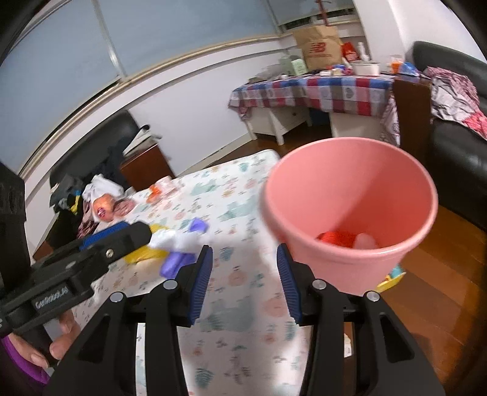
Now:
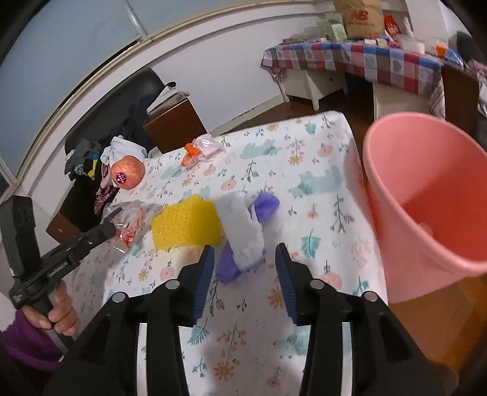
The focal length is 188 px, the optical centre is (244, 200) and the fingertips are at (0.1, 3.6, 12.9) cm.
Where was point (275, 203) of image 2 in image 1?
[203, 227]
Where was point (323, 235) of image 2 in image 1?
[237, 245]
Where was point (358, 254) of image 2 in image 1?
[259, 255]
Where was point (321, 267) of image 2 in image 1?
[231, 267]
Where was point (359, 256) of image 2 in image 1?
[259, 256]
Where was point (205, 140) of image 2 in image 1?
[163, 182]
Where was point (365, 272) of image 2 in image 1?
[262, 268]
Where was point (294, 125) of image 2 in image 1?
[231, 166]
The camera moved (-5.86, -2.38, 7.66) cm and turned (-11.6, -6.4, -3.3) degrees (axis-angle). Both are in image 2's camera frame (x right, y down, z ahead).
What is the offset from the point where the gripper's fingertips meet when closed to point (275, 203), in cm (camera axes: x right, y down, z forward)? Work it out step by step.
Same point in image 1: (203, 227)
Lens distortion: small
Corrected for the turn = (203, 227) rotated by (11.6, 6.4, 3.3) degrees = (224, 187)
Shift in x = 224 - 275 = -51 px
Pixels from centre = 224 - 244 = -20 px
Depth = (focal length * move right - pixels from centre * move ahead) / shift = (188 * (-5.86) - (-20) * 7.66) / (-51) = (-1101.68 - (-153.2)) / (-51) = -948.48 / (-51) = 18.6 cm
Right of the camera = (x - centre x) * depth / focal length = (275 - 244) * 18.6 / 188 = 3.1 cm
Down from the camera = (y - centre y) * depth / focal length = (203 - 200) * 18.6 / 188 = 0.3 cm
From the fingertips = (right, down, depth) - fingertips = (3.1, 0.3, 18.6) - (0.1, 3.6, 12.9) = (3.0, -3.3, 5.7) cm
Between the fingers? no
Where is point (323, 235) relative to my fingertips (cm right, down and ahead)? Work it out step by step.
Same point in image 1: (237, 245)
Lens distortion: too large to triangulate
Depth: about 16.3 cm
Right of the camera: about 7.4 cm
Down from the camera: about 3.2 cm
From the fingertips = (right, down, depth) - fingertips = (7.4, 3.2, 16.3) - (0.1, 3.6, 12.9) = (7.3, -0.4, 3.4) cm
Between the fingers? no
